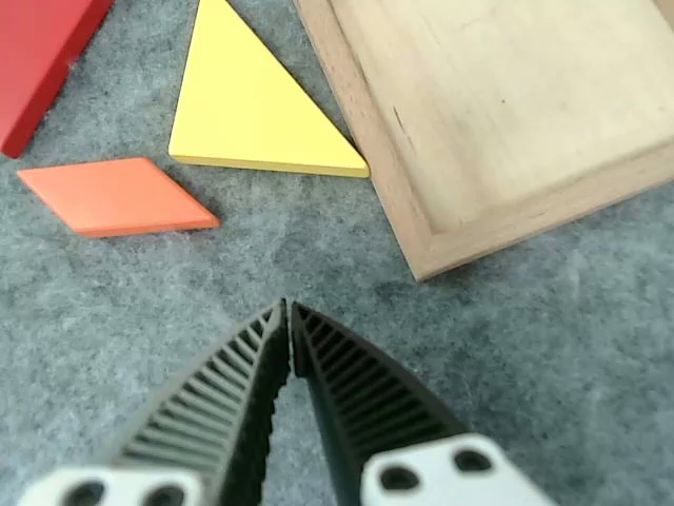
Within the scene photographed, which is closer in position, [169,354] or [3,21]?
[169,354]

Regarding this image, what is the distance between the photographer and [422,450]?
7.5cm

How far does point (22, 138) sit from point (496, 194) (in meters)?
0.162

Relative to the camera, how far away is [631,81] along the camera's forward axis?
0.150 meters

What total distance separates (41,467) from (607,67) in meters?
0.214

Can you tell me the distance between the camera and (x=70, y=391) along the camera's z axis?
146 millimetres

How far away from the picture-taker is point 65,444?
0.143m

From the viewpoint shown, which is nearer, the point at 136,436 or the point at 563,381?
the point at 136,436

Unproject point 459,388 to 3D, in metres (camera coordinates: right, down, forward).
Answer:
(0.036, 0.036, 0.135)

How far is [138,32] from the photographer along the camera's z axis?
17.3 cm

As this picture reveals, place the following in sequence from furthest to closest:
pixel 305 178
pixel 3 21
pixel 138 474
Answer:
pixel 3 21
pixel 305 178
pixel 138 474

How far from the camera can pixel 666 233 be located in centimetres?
13.8

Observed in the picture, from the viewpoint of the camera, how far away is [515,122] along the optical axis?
0.496 feet

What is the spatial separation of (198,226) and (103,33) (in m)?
0.088

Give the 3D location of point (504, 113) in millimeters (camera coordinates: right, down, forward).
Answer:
(54, -47, 152)

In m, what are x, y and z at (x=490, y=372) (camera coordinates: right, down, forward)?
(0.044, 0.032, 0.136)

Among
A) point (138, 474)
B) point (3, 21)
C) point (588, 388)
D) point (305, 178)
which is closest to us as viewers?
point (138, 474)

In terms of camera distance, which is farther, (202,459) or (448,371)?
(448,371)

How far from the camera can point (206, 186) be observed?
0.508ft

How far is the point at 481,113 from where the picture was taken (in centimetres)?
15.3

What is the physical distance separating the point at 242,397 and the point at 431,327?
0.223 ft

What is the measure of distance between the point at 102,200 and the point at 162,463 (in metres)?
0.100

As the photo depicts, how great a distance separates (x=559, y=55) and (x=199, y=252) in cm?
13.2
